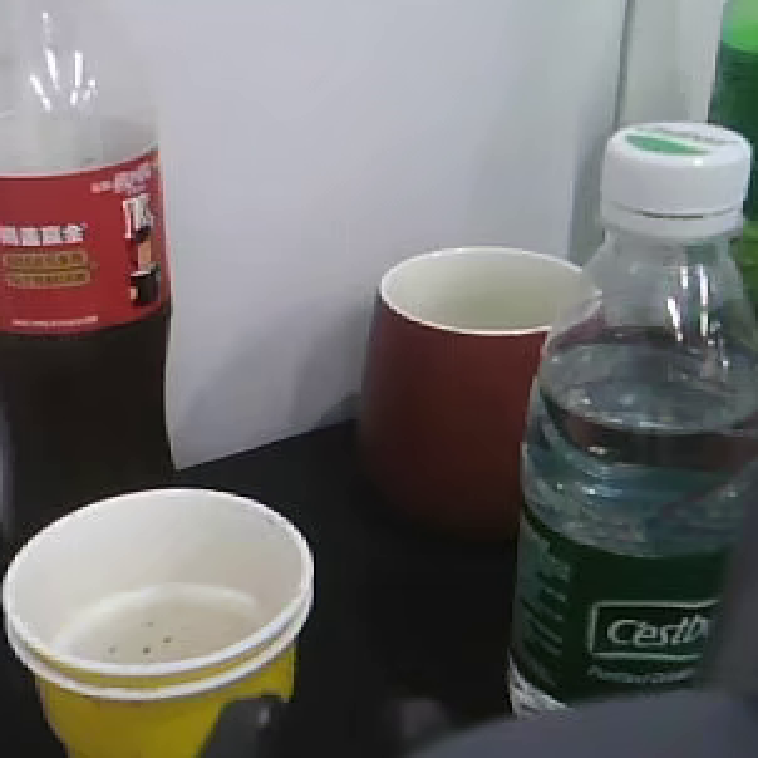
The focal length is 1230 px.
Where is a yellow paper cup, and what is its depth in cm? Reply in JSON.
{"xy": [159, 603], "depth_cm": 30.6}
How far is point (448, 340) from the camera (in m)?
0.386
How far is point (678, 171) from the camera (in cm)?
25.8
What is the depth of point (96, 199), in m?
0.311
